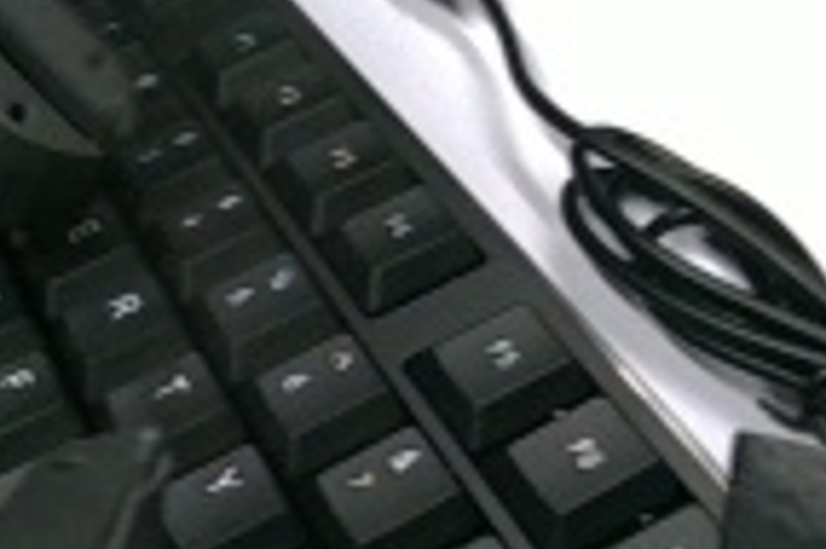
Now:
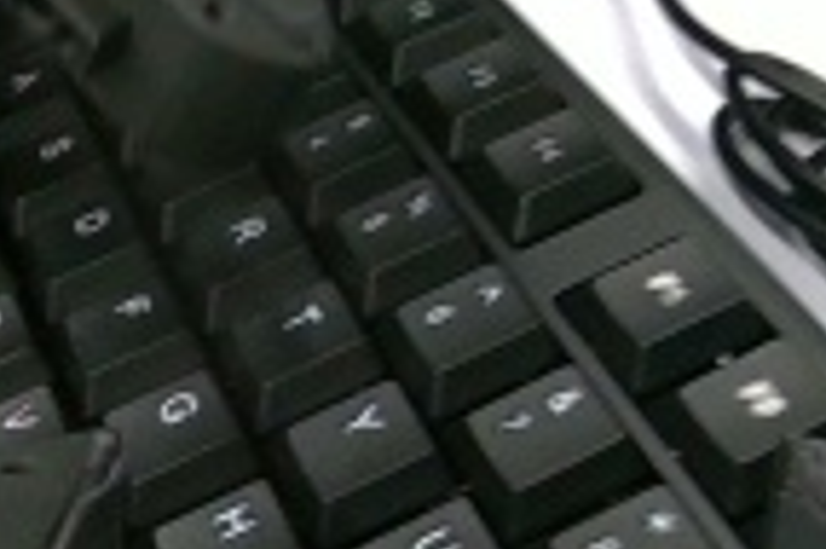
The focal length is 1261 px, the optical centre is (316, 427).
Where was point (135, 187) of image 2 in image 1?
[21, 267]
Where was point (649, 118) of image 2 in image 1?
[506, 191]
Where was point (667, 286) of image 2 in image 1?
[502, 350]
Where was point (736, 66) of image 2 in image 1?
[580, 141]
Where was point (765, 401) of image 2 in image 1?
[587, 455]
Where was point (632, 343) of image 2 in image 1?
[469, 405]
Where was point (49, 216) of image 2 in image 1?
out of view
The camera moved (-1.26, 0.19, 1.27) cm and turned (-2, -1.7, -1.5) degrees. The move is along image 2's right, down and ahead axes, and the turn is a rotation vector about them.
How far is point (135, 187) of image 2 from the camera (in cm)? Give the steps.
Match in image 1: (21, 267)
Lens distortion: small
Corrected for the turn = (21, 267) rotated by (2, 1.7, 1.5) degrees = (64, 216)
Disparity in x = 64 − 135 = -71 px
Pixels from centre = 64 − 316 = -252 px
Depth = (focal length × move right − pixels from centre × move ahead) ÷ disparity = (1261 × (-1.26) − (-252) × 1.27) ÷ (-71) = (-1588.86 − (-320.04)) ÷ (-71) = -1268.82 ÷ (-71) = 17.9 cm
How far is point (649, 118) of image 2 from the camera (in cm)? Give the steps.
Match in image 1: (506, 191)
Lens distortion: small
Corrected for the turn = (506, 191) rotated by (2, 1.7, 1.5) degrees = (553, 149)
Disparity in x = 553 − 649 = -96 px
Pixels from centre = 553 − 316 = 237 px
Depth = (focal length × move right − pixels from centre × move ahead) ÷ disparity = (1261 × (-1.26) − 237 × 1.27) ÷ (-96) = (-1588.86 − 300.99) ÷ (-96) = -1889.85 ÷ (-96) = 19.7 cm
